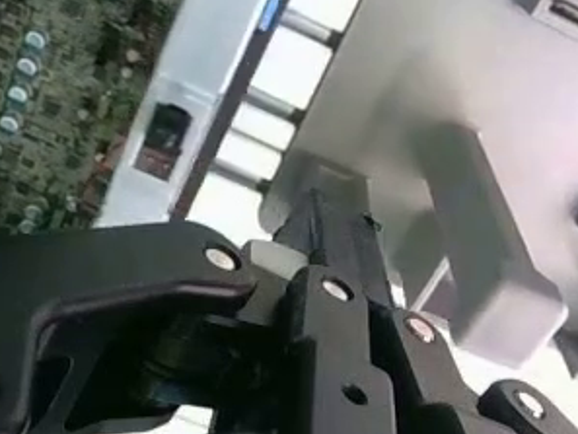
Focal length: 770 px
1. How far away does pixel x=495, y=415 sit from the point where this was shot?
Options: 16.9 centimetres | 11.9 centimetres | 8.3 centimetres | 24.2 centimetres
11.9 centimetres
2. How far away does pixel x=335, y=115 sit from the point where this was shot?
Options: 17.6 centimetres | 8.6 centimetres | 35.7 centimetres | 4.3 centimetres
35.7 centimetres
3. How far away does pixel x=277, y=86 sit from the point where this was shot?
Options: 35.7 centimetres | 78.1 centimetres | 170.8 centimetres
35.7 centimetres
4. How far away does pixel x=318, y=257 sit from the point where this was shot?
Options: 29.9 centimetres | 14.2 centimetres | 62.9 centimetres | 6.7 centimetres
14.2 centimetres
